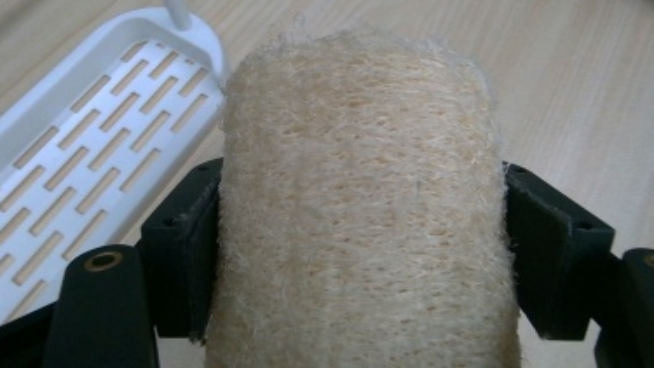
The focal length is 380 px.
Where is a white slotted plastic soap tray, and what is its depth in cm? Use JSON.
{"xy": [61, 171], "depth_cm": 15.8}
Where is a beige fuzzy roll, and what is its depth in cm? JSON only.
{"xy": [365, 283], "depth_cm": 5.1}
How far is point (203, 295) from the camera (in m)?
0.068
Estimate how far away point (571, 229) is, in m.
0.065
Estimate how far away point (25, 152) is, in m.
0.160
